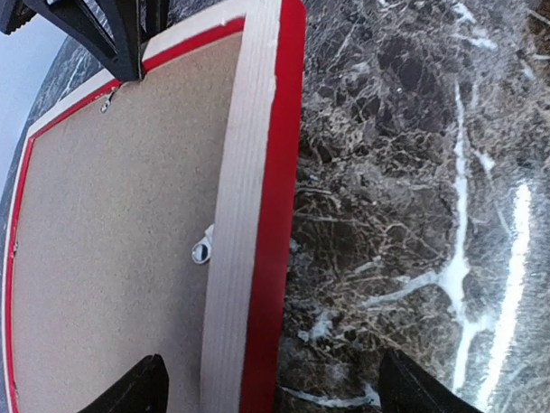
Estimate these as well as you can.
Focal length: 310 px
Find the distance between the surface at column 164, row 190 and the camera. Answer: approx. 130 millimeters
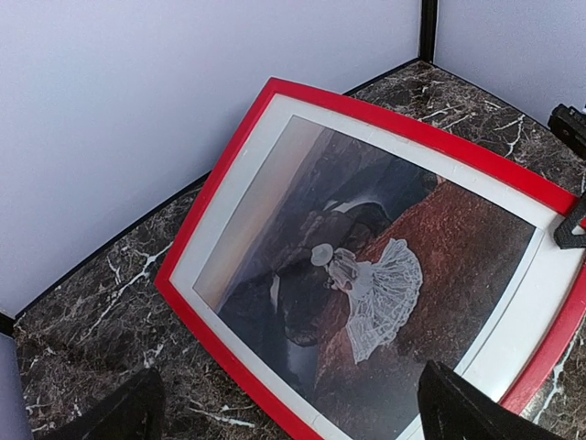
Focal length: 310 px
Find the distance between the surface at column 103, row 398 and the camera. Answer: approx. 345 millimeters
